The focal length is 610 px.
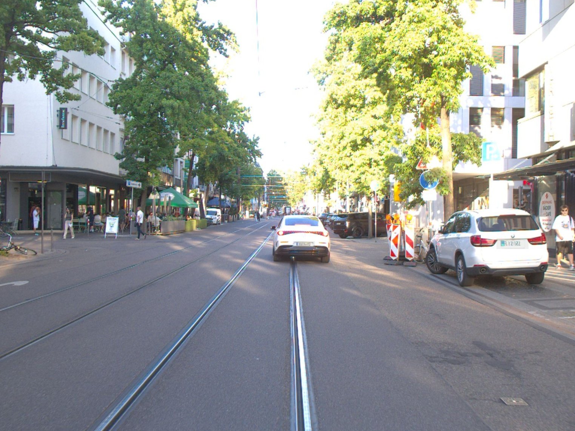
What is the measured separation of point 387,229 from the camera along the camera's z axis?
22.4m

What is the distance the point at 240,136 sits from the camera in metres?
69.1

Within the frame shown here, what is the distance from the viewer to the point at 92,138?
142 ft

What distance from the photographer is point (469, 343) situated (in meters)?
7.41

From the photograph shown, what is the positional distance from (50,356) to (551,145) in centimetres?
1896

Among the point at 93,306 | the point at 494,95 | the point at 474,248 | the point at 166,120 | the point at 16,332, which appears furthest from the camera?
the point at 166,120

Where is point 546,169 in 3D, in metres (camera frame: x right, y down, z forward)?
(9.00, -1.54, 20.98)

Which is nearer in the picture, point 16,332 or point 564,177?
point 16,332

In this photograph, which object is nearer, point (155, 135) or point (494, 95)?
point (494, 95)

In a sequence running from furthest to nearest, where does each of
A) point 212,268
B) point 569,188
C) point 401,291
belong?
point 569,188
point 212,268
point 401,291

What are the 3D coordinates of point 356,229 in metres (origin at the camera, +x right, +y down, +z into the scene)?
(4.76, 0.90, 41.85)

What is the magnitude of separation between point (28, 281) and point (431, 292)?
8705 millimetres

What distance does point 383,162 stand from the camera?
40.7 metres

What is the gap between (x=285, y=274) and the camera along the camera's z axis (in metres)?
15.4

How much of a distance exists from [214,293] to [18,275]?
6.22 meters

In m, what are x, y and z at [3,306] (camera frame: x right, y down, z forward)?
(-4.67, 1.42, 10.14)

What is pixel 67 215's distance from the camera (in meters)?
38.2

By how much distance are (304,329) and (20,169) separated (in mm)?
30411

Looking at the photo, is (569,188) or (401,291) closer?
(401,291)

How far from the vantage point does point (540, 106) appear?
73.4ft

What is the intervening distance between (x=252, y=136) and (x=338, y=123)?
32221 millimetres

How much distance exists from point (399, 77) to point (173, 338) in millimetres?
15204

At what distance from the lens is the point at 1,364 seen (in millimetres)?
6286
